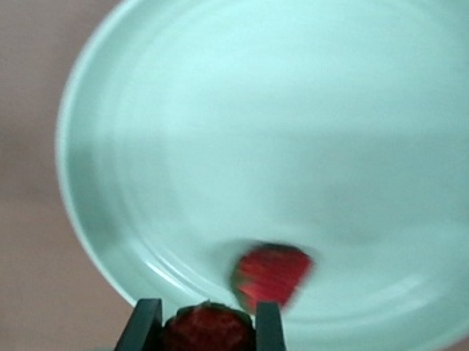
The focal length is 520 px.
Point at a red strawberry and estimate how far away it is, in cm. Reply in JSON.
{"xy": [269, 274], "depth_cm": 23.1}
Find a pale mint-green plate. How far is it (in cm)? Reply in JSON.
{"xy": [324, 95], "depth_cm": 20.9}
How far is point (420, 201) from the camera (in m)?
0.224
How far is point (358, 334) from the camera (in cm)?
25.0
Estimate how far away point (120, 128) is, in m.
0.224
